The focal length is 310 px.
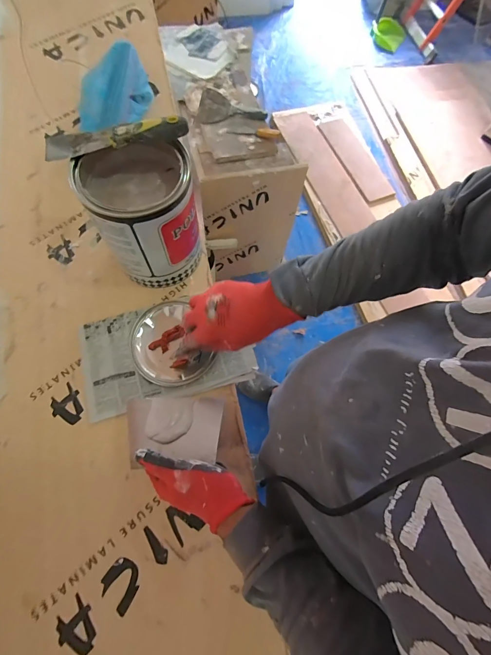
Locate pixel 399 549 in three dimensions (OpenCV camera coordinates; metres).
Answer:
(0.092, 0.133, 0.187)

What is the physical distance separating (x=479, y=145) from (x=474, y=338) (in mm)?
2422

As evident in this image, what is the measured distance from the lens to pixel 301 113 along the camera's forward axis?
199.1cm

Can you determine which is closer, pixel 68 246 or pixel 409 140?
pixel 68 246

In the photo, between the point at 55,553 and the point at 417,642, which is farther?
the point at 55,553

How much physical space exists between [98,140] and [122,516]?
0.545 meters

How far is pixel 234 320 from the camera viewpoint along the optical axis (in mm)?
401

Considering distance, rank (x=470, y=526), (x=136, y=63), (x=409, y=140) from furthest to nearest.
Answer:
1. (x=409, y=140)
2. (x=136, y=63)
3. (x=470, y=526)

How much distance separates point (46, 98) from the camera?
71.7 centimetres

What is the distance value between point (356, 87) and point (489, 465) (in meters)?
2.705

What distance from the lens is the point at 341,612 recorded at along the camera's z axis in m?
0.305

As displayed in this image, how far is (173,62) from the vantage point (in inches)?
44.90

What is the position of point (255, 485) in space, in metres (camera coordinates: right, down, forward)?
(0.016, 0.251, 0.494)

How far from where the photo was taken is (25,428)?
0.504m

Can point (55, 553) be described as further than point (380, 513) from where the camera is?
Yes

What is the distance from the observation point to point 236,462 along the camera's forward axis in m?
0.503

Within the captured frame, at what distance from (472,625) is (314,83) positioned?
2735mm

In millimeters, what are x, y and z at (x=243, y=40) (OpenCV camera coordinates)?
(-9, -1140, 1238)

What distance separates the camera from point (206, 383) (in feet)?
1.762

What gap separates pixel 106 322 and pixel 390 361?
48.1cm

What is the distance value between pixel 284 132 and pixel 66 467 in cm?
213.8

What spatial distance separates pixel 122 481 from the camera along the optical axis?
48.4 centimetres

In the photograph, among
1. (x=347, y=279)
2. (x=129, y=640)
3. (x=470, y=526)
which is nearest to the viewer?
(x=470, y=526)
